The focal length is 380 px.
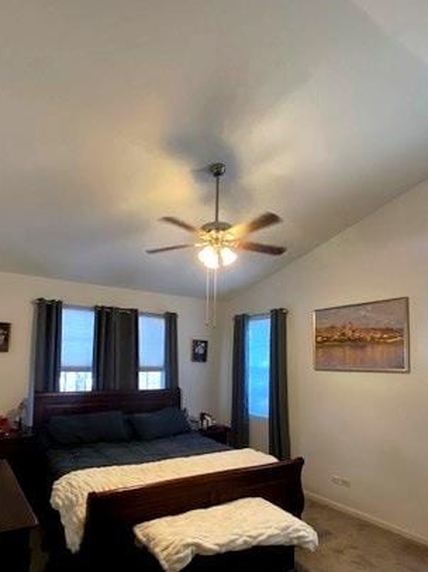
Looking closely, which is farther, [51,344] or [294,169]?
[51,344]

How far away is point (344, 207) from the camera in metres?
3.75

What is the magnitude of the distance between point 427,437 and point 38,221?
376 centimetres

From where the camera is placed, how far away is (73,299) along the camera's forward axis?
433 cm

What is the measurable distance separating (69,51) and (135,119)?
0.51m

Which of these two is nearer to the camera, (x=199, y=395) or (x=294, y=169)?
(x=294, y=169)

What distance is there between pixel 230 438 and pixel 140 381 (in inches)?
55.4

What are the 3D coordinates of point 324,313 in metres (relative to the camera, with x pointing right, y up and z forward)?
(1.16, -0.33, 4.14)

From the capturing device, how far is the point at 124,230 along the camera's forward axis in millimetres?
3589

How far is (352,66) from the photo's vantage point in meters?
2.40

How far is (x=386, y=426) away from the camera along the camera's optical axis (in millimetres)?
3415

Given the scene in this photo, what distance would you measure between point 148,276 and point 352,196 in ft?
7.56

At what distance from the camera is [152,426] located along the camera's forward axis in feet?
12.6

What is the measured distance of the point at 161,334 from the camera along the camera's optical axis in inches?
193

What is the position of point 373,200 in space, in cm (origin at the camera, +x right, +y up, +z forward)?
(143, 73, 373)

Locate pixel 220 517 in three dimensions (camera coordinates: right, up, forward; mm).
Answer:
(39, -1390, 2085)

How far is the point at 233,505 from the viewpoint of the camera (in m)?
2.28

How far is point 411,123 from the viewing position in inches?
114

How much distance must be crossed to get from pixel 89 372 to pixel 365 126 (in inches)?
138

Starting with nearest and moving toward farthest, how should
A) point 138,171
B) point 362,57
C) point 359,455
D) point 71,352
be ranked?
1. point 362,57
2. point 138,171
3. point 359,455
4. point 71,352

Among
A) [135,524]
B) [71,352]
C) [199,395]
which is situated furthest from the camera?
[199,395]

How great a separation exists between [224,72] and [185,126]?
0.39 meters
